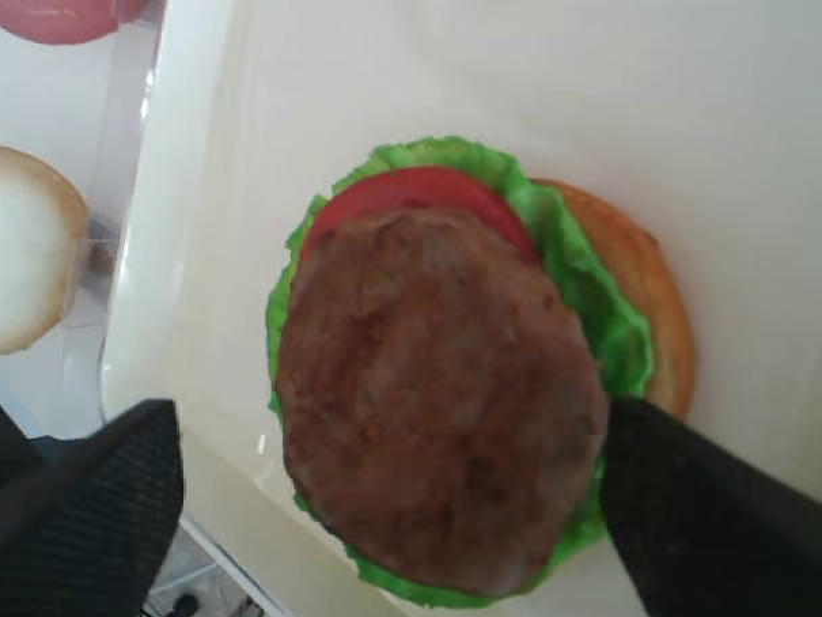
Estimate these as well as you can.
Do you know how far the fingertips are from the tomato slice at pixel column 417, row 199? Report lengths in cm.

about 6.6 centimeters

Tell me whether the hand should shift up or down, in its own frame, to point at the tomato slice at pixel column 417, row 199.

up

